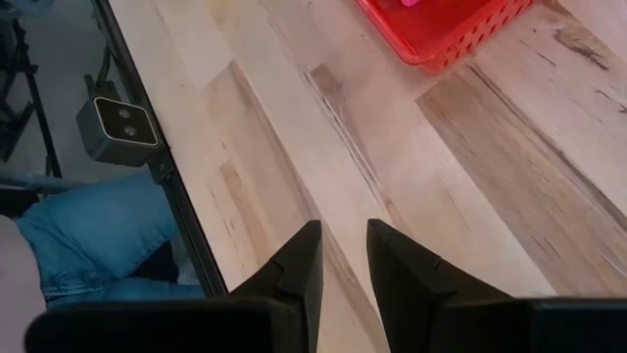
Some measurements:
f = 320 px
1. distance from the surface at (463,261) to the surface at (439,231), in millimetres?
About 20 millimetres apart.
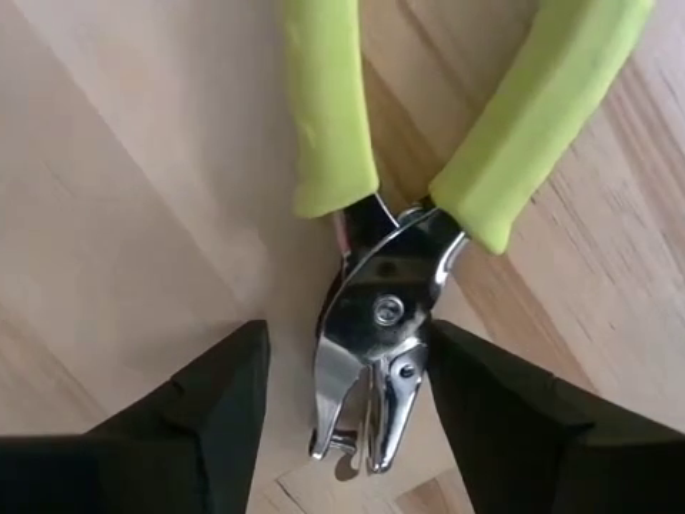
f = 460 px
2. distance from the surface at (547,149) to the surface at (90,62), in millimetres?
About 81 millimetres apart.
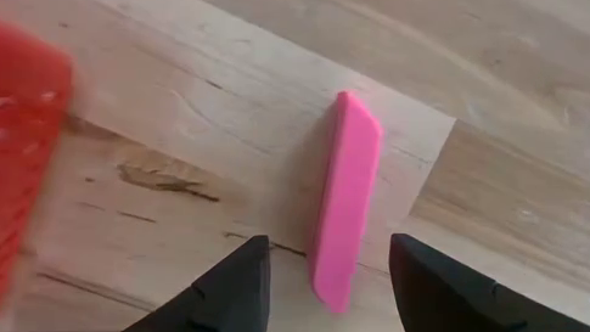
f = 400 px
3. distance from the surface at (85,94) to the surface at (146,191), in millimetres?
About 33 millimetres apart.
